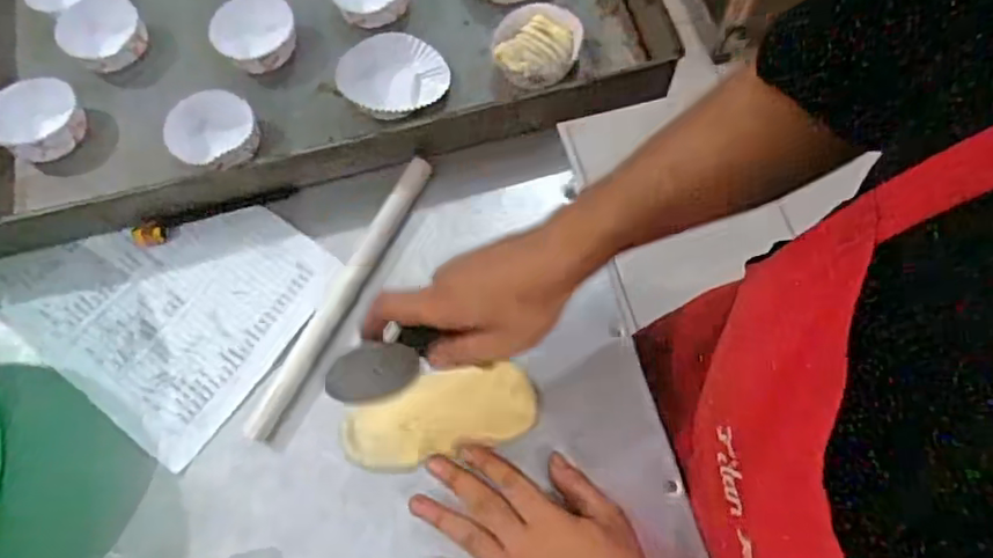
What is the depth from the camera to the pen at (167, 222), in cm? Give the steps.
Edge pixels: (135, 242), (292, 186)
True span parallel to the image plane ≈ 14.8 cm
Span in the image = sqrt((292 - 135)^2 + (242 - 186)^2) = 167 px
Focal length ≈ 690 px
Depth = focal length * true span / span in the image = 690 * 14.8 / 167 = 61.1 cm
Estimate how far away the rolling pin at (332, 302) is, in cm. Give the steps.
Edge pixels: (425, 160), (251, 439)
True span parallel to the image plane ≈ 27.6 cm
Span in the image = sqrt((425 - 251)^2 + (439 - 160)^2) = 329 px
Depth = focal length * true span / span in the image = 690 * 27.6 / 329 = 57.9 cm
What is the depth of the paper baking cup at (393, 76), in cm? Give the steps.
Edge pixels: (334, 77), (451, 77)
True span parallel to the image plane ≈ 11.0 cm
Span in the image = 451 - 334 = 117 px
Depth = focal length * true span / span in the image = 690 * 11.0 / 117 = 64.9 cm
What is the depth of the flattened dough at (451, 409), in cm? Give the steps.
Edge pixels: (342, 443), (534, 385)
True span parallel to the image plane ≈ 15.4 cm
Span in the image = sqrt((534 - 342)^2 + (443 - 385)^2) = 201 px
Depth = focal length * true span / span in the image = 690 * 15.4 / 201 = 52.9 cm
